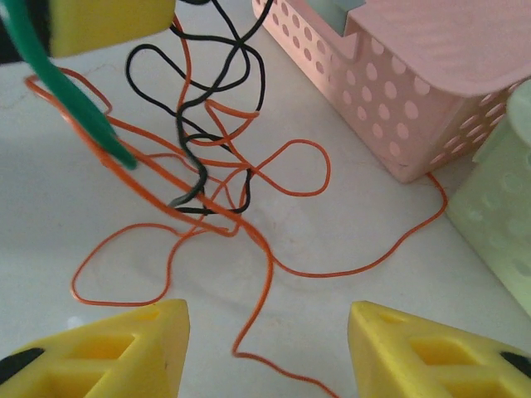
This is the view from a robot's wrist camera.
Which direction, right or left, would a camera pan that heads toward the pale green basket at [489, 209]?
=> Right
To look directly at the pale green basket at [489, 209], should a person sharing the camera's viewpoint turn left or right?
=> Right
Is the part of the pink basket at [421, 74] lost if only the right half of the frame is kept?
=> No
